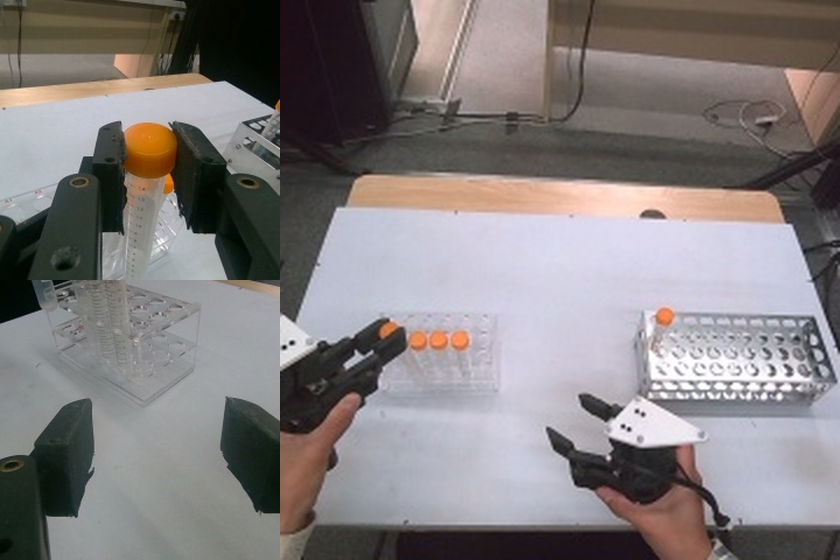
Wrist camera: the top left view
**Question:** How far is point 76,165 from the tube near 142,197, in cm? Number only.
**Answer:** 25.5

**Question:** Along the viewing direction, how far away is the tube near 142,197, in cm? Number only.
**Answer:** 10.5

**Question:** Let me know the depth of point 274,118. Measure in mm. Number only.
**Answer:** 360

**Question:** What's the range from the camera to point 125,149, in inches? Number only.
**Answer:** 3.7

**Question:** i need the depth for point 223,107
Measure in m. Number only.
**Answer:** 0.600

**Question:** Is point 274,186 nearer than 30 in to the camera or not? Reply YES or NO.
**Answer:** YES

